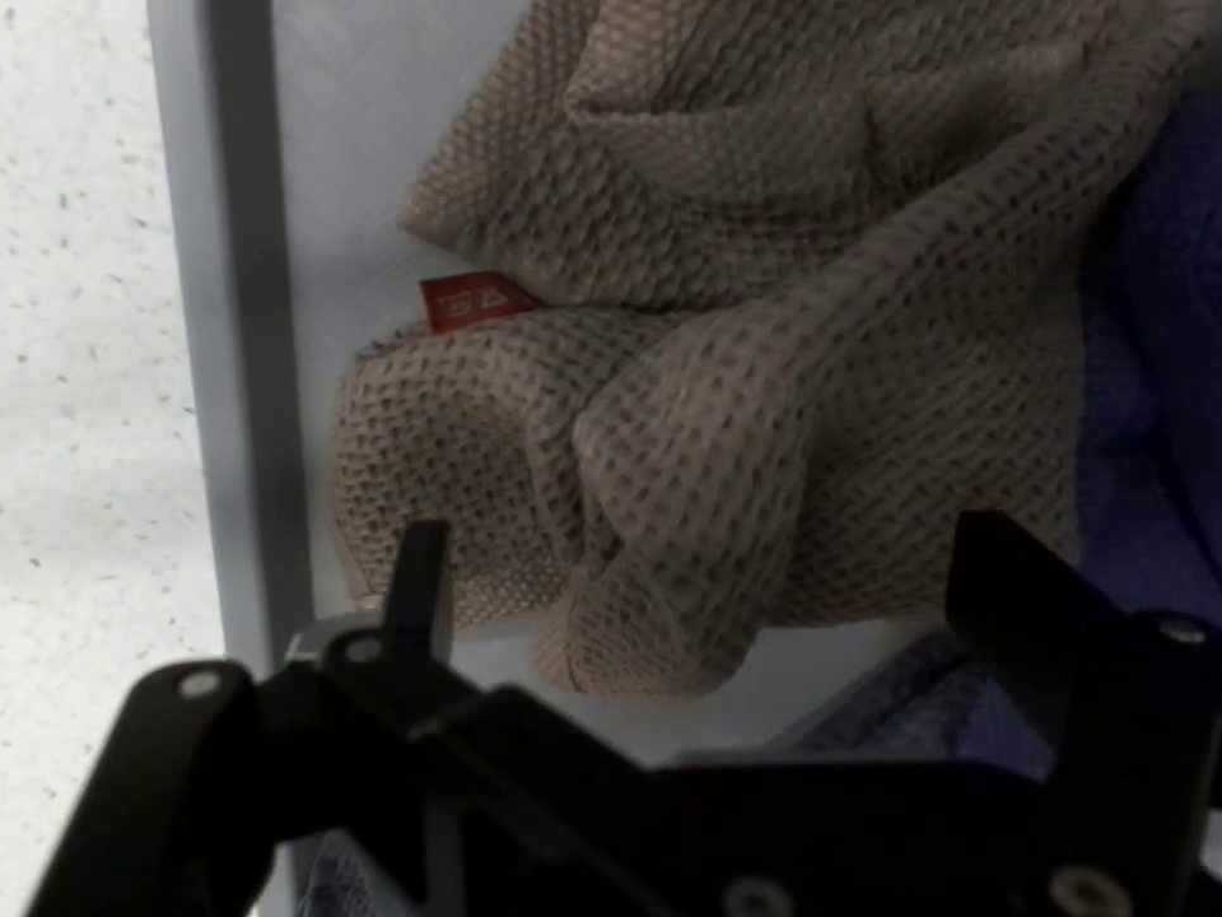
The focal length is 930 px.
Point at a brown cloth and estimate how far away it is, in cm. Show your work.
Location: (787, 186)
Edges: (373, 348), (1081, 348)
Size in the image = 1081 − 373 = 708 px
True size ≈ 14.3 cm
Distance from the camera = focal length × true size ÷ size in the image = 930 × 14.3 ÷ 708 = 18.8 cm
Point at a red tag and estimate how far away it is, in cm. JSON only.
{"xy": [470, 297], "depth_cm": 19.9}
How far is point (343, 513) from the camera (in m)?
0.219
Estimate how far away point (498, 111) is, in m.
0.192
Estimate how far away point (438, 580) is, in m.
0.136
